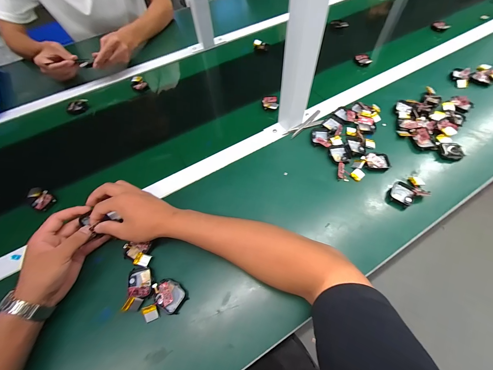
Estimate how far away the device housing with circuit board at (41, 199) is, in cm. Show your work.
Endpoints: (27, 199), (56, 199)
Physical span ≈ 6.0 cm
Span in the image = 56 - 27 = 29 px
Focal length ≈ 220 px
Distance from the camera = focal length × physical span / span in the image = 220 × 6.0 / 29 = 45.5 cm
